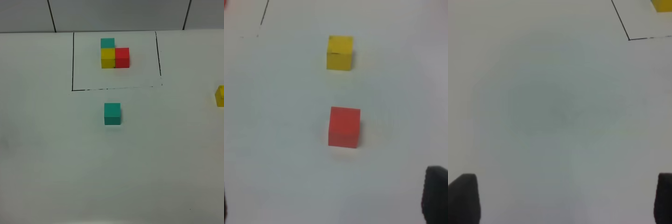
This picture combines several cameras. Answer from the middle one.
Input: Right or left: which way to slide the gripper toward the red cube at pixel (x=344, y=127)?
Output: Right.
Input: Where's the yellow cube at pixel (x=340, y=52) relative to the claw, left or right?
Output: Right.
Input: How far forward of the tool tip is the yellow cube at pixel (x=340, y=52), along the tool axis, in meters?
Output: 0.351 m.
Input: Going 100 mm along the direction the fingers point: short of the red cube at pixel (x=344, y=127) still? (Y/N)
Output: Y.
